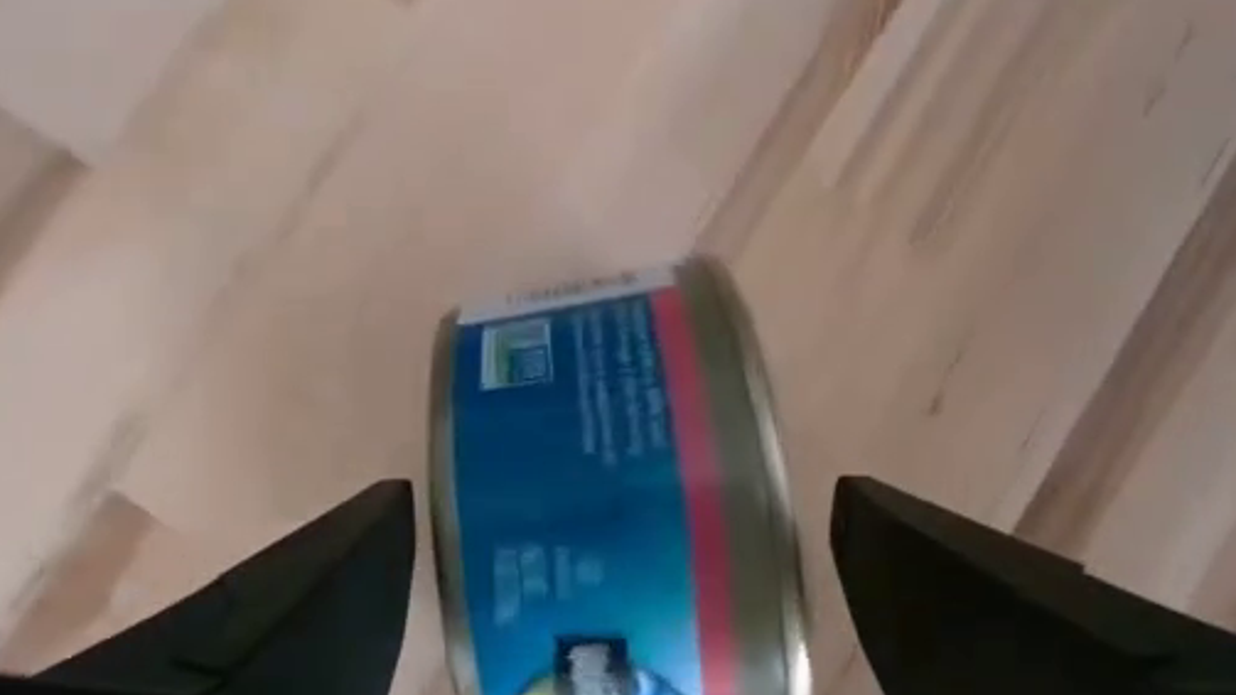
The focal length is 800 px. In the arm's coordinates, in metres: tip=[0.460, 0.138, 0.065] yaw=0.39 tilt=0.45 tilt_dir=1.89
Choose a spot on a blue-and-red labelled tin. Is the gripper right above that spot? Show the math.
Blue-and-red labelled tin: pixel (622, 593)
Spot straight below the gripper: (634, 508)
Error right in the image ≈ -0.002 m
Error up in the image ≈ -0.009 m
Image right, in the arm's axes = (cos(yaw), sin(yaw)) = (cos(0.39), sin(0.39)) = (0.925, 0.380)
Image up, in the arm's axes = (-sin(yaw), cos(yaw)) = (-0.380, 0.925)
Move = error right × image right + error up × image up = -0.002 × (0.925, 0.380) + (-0.009) × (-0.380, 0.925) = (0.002, -0.009) m
New position = tip + move = (0.460, 0.138) + (0.002, -0.009) = (0.462, 0.129) m
Distance to move = √(0.002² + (-0.009)²) = 0.009 m
Lined up (within 0.02 m)? 0.009 < 0.02, so yes
